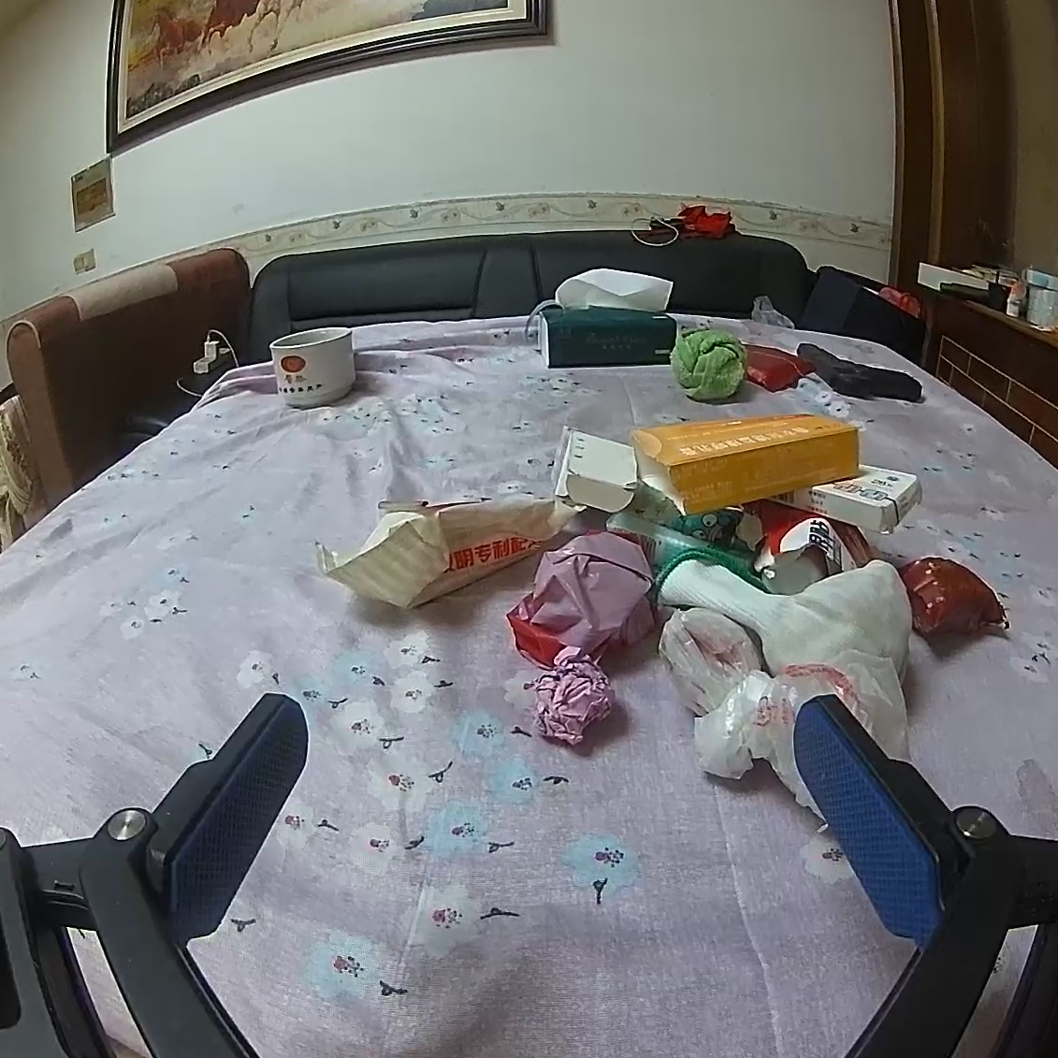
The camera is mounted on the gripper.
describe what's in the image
A two-finger gripper is open over a floral bedsheet with a pile of boxes, crumpled paper and plastic bags, with a white cup, a tissue box and a black headboard or sofa back behind.
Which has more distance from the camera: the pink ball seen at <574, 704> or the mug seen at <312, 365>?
mug
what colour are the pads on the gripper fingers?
dark blue
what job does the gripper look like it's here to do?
probably picking up or sorting clutter
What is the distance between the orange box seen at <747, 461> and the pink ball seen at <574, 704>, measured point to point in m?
0.129
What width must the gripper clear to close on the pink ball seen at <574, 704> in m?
0.030
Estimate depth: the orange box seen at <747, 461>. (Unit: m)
0.240
